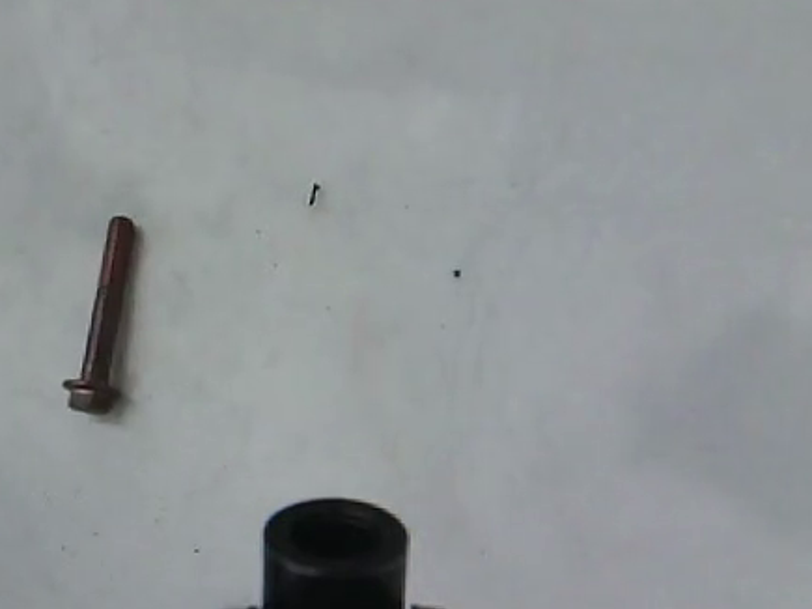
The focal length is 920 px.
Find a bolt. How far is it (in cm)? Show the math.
Position in the image: (101, 314)
Endpoints: (90, 413), (110, 218)
Apparent span = √((110 − 90)² + (413 − 218)²) = 196 px
Physical span ≈ 7.3 cm
Distance = focal length × physical span / apparent span = 920 × 7.3 / 196 = 34.3 cm
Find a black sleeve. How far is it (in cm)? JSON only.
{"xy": [335, 568], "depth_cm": 10.4}
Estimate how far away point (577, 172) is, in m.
0.304
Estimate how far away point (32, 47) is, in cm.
36.6
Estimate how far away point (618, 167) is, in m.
0.300
